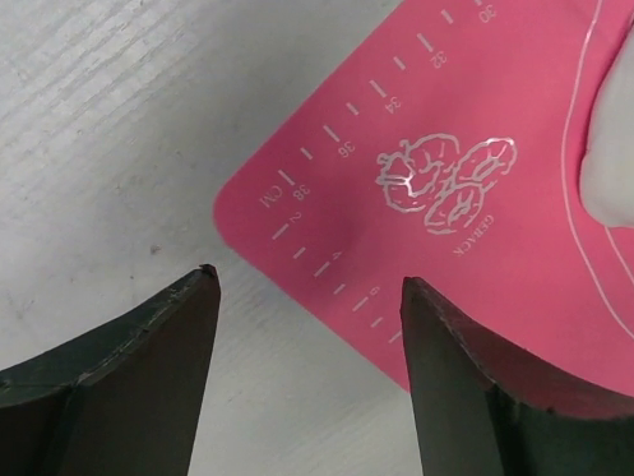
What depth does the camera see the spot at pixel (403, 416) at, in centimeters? 20.7 centimeters
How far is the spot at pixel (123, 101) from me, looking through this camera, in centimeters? 15.3 centimeters
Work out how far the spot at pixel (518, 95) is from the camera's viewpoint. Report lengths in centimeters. 16.8 centimeters
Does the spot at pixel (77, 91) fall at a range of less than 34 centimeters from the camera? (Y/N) Y
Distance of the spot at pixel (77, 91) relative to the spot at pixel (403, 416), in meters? 0.156 meters
